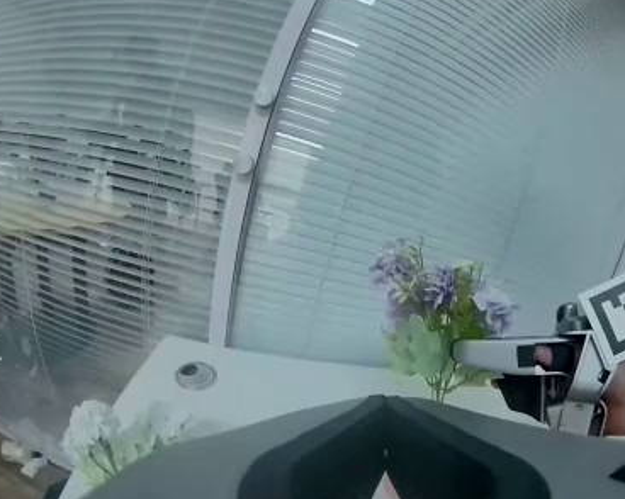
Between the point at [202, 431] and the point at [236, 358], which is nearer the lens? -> the point at [202, 431]
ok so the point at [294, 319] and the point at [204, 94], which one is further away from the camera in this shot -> the point at [294, 319]
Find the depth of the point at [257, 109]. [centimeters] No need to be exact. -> ~38 cm
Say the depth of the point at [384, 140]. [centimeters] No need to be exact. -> ~42 cm
